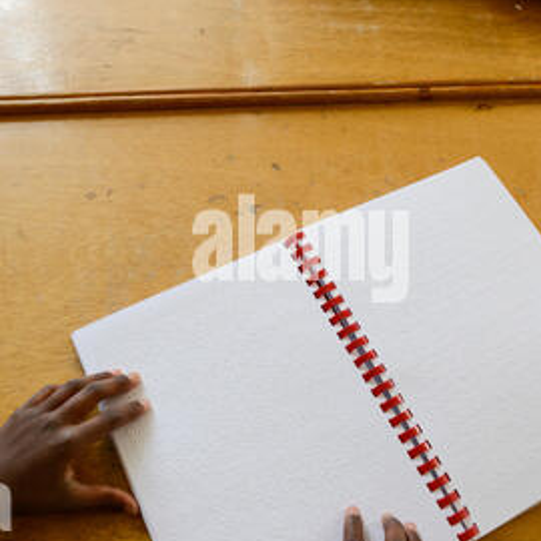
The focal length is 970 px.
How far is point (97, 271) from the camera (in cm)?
78.5
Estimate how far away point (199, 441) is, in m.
0.721
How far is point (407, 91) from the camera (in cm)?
87.6
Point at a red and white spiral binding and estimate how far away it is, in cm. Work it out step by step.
Pixel: (381, 387)
Edges: (293, 235), (469, 539)
Apparent span = √((469 - 293)² + (539 - 235)²) = 351 px
Physical span ≈ 27.0 cm
Depth = focal length × physical span / apparent span = 970 × 27.0 / 351 = 74.6 cm
